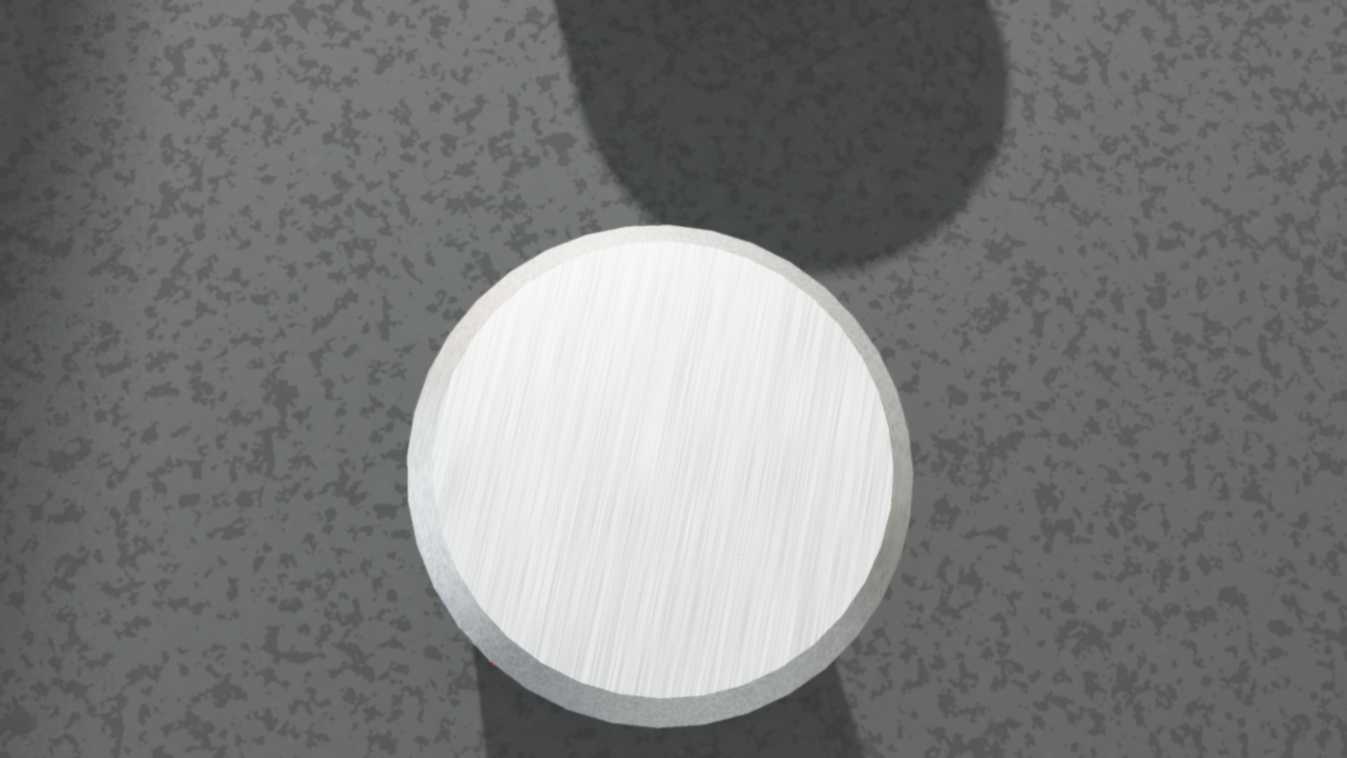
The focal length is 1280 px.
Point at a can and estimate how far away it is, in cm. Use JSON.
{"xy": [659, 476], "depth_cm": 18.3}
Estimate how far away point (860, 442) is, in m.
0.19
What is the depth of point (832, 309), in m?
0.19
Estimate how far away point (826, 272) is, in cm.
30.9
